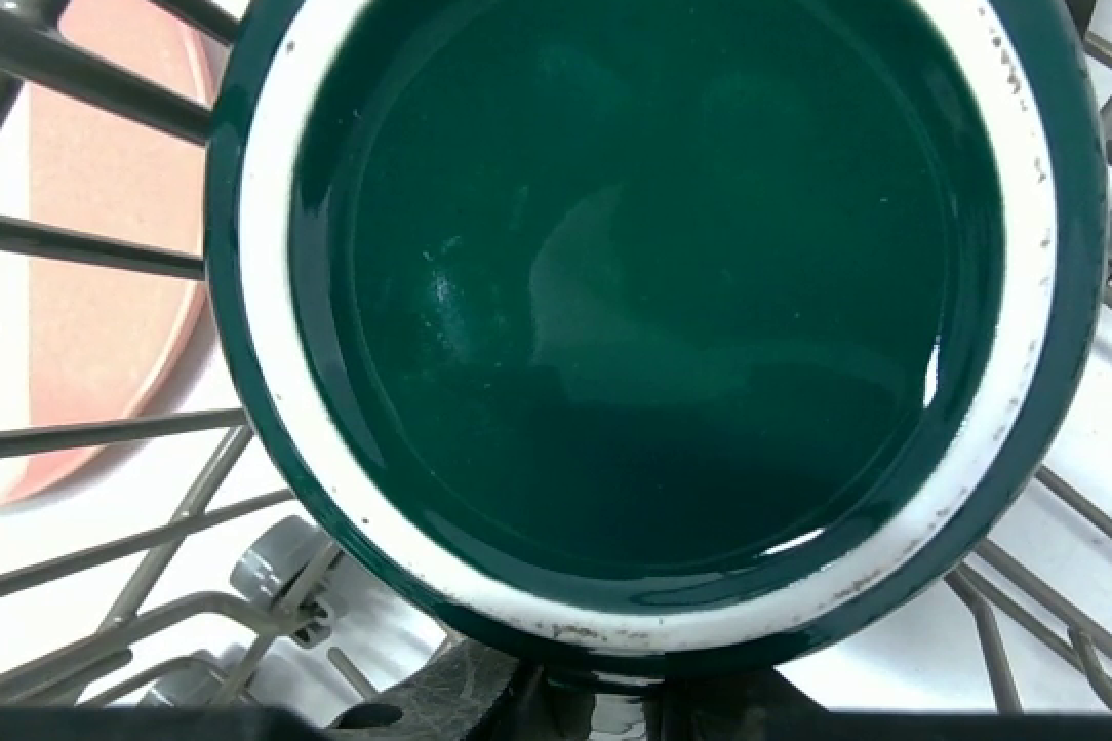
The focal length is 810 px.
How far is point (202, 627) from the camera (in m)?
0.246
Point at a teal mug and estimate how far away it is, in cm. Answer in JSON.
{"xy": [657, 310], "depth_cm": 8.8}
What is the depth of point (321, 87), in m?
0.080
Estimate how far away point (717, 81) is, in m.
0.081
